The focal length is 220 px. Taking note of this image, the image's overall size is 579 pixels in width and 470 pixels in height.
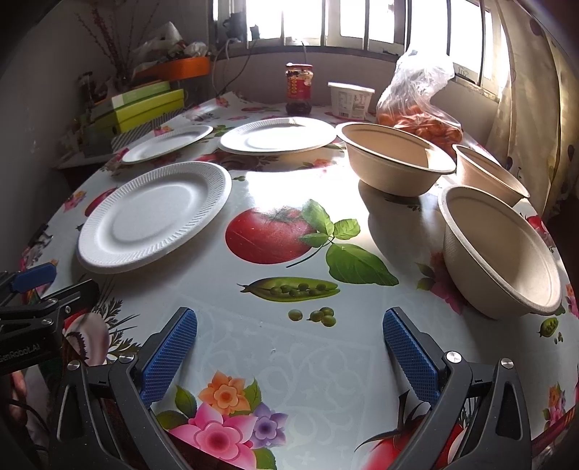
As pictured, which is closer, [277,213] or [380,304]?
[380,304]

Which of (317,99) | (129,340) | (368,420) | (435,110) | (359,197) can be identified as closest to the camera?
(368,420)

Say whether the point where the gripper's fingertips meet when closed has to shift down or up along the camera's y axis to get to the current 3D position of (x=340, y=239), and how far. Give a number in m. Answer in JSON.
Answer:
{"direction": "up", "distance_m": 0.041}

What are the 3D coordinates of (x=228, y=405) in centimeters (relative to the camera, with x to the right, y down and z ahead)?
(-2.8, 7.4, 8.0)

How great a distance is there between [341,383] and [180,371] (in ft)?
0.263

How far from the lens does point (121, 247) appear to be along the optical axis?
15.4cm

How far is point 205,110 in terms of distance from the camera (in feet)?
1.643

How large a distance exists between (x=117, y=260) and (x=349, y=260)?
0.171 metres

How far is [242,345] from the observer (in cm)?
10.5

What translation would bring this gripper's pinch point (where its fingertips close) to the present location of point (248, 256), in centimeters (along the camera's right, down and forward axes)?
(-2.8, -2.9, 2.0)

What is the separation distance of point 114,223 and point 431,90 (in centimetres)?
56.3

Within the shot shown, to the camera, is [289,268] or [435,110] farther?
[435,110]

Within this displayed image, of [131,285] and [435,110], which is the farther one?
[435,110]

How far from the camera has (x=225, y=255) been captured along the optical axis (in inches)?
5.93

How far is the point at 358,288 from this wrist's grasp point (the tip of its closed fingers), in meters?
0.043

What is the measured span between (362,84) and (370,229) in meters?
0.656

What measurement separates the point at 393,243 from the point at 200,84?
34.25 inches

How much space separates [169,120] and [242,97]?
0.326 m

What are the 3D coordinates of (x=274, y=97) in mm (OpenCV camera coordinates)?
(-50, -515, 649)

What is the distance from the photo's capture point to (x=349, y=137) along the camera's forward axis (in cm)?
22.0

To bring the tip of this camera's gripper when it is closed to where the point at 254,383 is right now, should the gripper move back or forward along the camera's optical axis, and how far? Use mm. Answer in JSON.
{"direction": "back", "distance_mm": 39}

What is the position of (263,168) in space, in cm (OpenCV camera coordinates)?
(-3.0, -9.0, 24.8)

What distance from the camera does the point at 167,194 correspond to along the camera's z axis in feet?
0.688

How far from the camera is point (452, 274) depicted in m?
0.121

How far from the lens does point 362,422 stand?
0.073 m

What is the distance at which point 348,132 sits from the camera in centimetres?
21.8

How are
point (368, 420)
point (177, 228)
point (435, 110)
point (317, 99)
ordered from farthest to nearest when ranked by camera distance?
point (317, 99) → point (435, 110) → point (177, 228) → point (368, 420)
